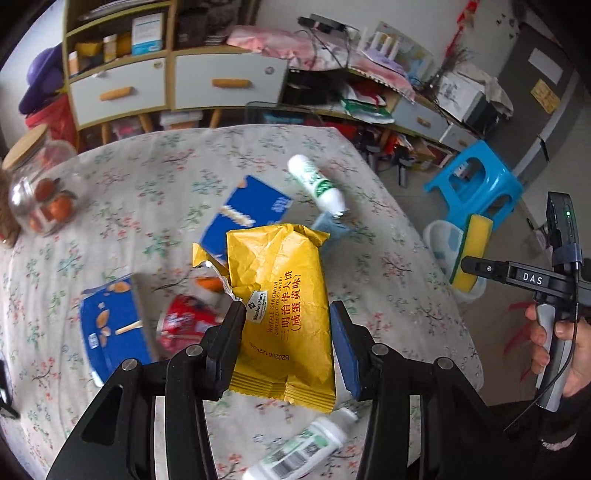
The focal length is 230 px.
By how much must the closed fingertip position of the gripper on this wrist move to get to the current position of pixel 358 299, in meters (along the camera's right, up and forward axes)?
(0.074, -0.019, 0.104)

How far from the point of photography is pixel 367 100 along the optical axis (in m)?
0.767

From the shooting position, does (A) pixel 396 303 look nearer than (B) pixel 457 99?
Yes

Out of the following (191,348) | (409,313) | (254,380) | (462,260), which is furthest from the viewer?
(409,313)

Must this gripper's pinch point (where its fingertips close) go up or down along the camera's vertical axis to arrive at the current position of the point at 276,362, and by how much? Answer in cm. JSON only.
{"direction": "down", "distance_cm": 2.1}

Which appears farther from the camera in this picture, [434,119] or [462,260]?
[434,119]

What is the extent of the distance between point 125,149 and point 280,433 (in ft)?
1.361

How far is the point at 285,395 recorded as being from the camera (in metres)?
0.095

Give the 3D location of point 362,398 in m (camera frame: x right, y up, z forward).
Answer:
(0.024, -0.049, 0.060)

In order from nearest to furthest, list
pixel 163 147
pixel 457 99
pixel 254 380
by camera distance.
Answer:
pixel 254 380 → pixel 163 147 → pixel 457 99

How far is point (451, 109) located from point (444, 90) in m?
0.132

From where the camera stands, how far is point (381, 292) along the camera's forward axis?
0.245 meters

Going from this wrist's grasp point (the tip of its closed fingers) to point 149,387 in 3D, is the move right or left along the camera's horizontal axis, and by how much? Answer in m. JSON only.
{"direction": "left", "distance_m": 0.049}

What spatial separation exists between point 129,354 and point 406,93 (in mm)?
1108

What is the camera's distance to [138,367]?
60 mm

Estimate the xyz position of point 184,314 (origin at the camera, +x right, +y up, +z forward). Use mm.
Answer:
(-72, -45, 140)

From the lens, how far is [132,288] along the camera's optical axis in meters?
0.155

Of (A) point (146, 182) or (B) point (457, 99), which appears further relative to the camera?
(B) point (457, 99)

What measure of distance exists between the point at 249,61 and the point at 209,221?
587 millimetres

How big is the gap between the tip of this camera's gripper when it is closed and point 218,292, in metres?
0.096

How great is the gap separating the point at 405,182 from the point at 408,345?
3.024ft

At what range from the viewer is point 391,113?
0.808 meters

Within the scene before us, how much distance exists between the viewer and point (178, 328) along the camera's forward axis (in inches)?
5.43

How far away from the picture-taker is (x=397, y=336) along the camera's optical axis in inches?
8.66

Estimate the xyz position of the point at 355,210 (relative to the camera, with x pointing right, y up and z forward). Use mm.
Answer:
(92, 54, 307)

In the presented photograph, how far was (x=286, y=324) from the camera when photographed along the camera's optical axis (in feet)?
0.360

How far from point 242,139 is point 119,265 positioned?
0.261 m
